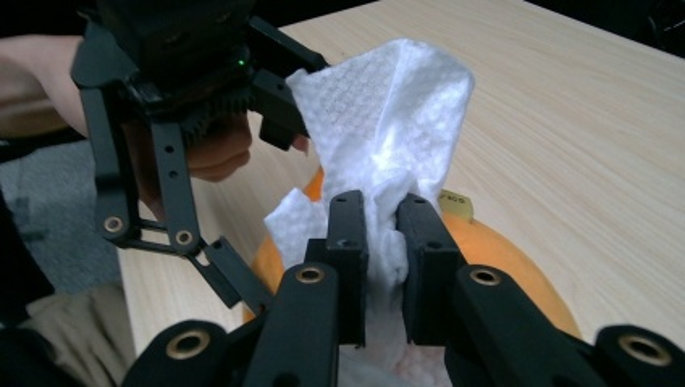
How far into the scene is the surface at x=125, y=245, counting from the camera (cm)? 12.2 cm
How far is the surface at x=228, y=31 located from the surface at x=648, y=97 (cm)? 41.0 cm
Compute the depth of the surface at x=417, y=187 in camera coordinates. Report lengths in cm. 10.1 cm
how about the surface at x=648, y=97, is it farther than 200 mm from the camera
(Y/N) Y
